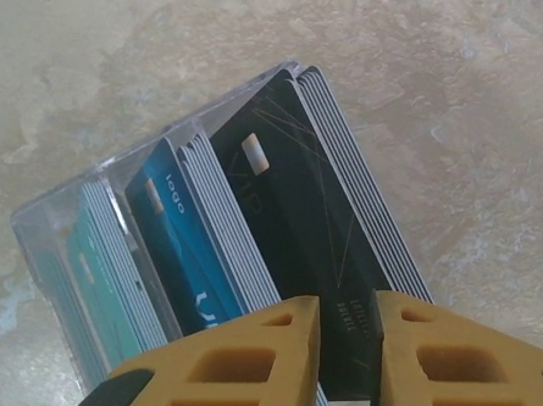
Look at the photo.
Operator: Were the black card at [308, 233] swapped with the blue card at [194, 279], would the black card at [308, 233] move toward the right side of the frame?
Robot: no
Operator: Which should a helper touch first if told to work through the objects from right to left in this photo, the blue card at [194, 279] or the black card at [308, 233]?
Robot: the black card
